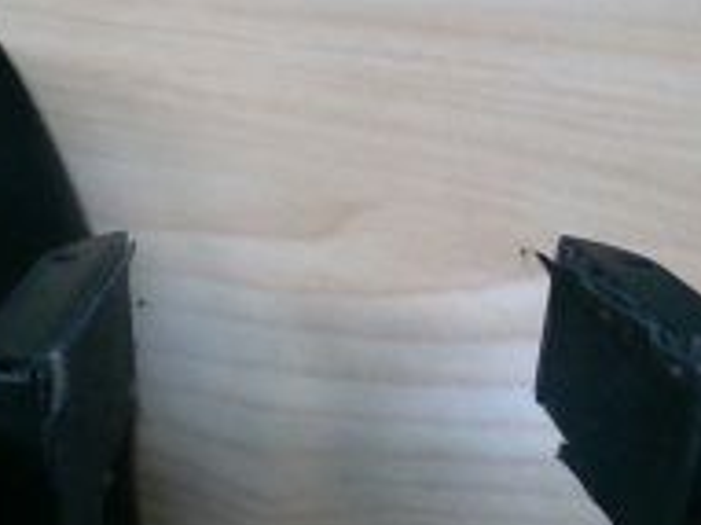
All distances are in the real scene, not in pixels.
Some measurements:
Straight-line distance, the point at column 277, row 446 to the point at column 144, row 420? 29 mm
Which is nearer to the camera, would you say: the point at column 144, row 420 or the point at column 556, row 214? the point at column 144, row 420
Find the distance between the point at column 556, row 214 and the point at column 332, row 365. 70 mm
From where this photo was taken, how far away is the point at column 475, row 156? 212 mm
